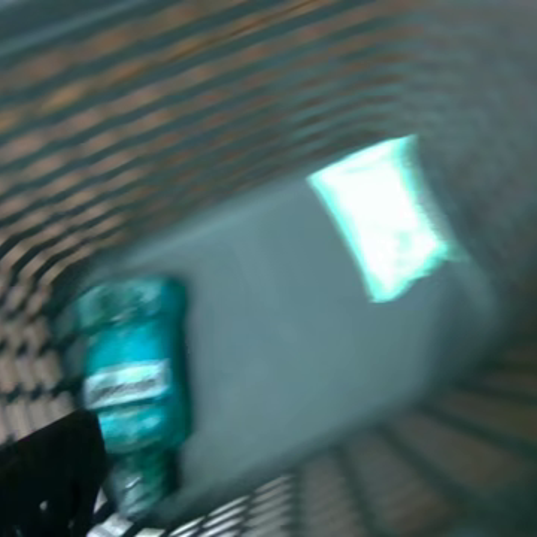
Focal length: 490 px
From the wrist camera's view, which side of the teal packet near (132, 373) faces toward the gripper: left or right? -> Right.
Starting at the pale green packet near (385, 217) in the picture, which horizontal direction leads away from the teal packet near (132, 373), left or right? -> Right.
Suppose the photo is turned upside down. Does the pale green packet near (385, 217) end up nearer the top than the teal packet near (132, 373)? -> No.
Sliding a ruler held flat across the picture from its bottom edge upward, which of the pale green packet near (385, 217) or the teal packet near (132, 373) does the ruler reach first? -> The teal packet.
